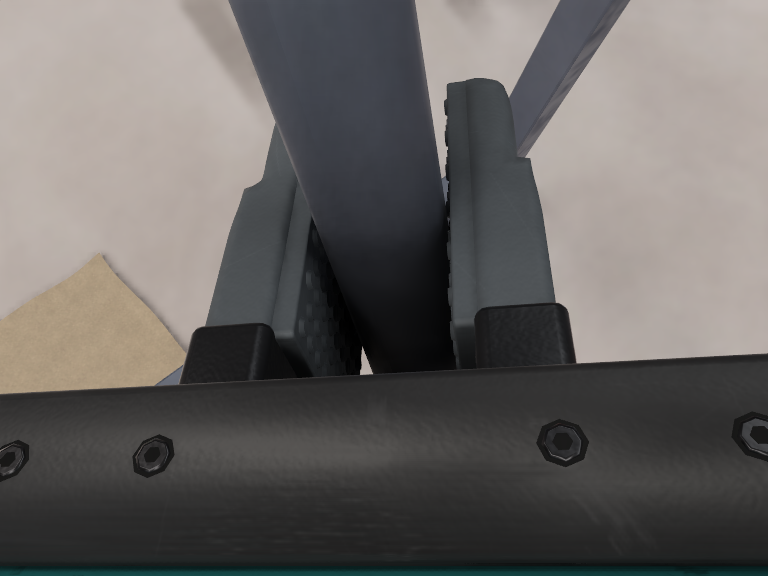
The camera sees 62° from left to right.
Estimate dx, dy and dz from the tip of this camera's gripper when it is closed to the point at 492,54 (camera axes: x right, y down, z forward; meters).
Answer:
(0.188, -0.389, 0.996)

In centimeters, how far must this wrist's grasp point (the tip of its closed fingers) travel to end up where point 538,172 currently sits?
98.5

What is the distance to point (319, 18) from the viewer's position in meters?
0.062

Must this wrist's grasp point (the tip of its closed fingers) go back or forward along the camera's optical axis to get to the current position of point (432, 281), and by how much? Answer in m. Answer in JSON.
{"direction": "back", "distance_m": 0.031}

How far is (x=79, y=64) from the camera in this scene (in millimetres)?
1024

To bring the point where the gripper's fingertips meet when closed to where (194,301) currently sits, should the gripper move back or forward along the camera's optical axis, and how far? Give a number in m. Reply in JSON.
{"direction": "forward", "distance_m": 0.803}

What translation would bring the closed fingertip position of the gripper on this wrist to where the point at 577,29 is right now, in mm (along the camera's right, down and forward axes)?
(157, -190, 398)

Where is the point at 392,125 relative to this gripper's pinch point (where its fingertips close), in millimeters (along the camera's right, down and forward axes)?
(-3, 6, -55)

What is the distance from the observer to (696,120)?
3.723ft

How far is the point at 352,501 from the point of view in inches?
2.44

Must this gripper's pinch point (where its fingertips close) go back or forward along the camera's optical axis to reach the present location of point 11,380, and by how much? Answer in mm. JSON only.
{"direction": "forward", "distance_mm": 738}

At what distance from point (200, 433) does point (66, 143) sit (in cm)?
105.4

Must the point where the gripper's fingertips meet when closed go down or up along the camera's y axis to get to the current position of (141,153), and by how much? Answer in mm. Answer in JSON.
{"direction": "up", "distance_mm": 185}

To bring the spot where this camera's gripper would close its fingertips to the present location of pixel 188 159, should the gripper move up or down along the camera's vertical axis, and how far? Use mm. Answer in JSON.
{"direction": "up", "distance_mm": 177}

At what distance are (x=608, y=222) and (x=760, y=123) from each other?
376mm

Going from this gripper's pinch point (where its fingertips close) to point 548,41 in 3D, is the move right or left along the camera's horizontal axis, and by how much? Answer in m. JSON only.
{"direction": "right", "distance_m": 0.142}

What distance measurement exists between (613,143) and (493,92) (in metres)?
1.084

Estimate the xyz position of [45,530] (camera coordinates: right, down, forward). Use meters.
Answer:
(-0.035, 0.025, 0.066)

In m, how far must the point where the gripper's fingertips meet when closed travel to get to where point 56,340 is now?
0.895

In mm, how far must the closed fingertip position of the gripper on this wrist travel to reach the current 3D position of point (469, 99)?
25
